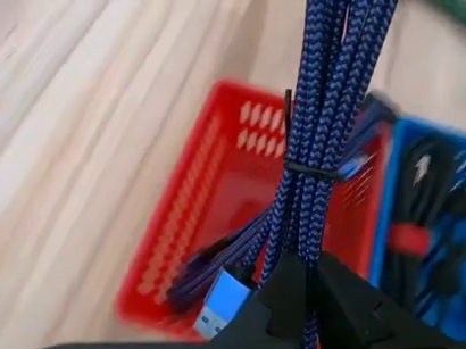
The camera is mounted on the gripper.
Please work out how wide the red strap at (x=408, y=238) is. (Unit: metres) Around 0.023 metres across.
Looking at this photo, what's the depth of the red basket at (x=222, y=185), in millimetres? About 260 millimetres from the camera.
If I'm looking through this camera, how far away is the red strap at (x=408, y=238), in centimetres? Depth: 20.9 centimetres.
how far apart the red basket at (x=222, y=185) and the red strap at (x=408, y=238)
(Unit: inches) I'd say 5.1 inches.
